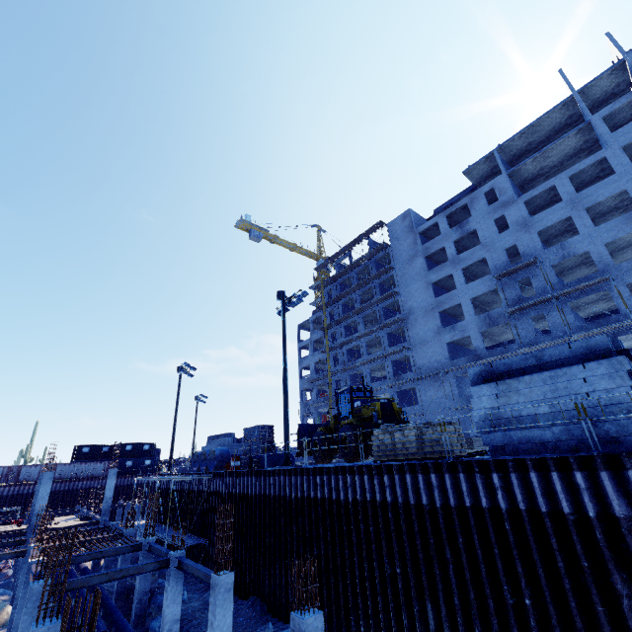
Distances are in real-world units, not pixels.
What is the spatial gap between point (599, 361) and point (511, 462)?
3597 mm

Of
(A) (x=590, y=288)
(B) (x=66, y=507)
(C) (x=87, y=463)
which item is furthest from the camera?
(C) (x=87, y=463)

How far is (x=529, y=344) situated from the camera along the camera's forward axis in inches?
1185

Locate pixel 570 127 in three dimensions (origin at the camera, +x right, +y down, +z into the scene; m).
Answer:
(28.44, -21.04, 35.34)

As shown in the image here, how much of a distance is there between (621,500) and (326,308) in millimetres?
48568

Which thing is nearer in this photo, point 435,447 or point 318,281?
point 435,447

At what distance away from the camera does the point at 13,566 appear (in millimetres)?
33719

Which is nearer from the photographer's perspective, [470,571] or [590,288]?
[470,571]

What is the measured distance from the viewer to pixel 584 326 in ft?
89.3

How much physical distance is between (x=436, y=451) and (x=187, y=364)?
31226 mm

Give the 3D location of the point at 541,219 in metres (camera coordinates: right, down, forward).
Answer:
(22.62, -9.65, 31.67)

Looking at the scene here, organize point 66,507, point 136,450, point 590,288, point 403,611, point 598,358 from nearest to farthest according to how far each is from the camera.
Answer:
point 598,358, point 403,611, point 590,288, point 66,507, point 136,450

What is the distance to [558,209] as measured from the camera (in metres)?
30.7

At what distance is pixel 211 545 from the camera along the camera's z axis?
20.9 m

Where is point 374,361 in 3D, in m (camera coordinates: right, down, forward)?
(8.25, 6.45, 44.38)

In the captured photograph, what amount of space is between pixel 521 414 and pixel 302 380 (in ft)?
158

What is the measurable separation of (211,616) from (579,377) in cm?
1403

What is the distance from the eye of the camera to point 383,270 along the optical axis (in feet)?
148

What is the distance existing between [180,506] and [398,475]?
23033 millimetres

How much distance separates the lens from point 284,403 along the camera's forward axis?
19.2 meters

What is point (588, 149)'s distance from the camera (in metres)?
33.3

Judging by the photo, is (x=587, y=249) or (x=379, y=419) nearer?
(x=379, y=419)

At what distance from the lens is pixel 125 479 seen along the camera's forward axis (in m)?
50.1
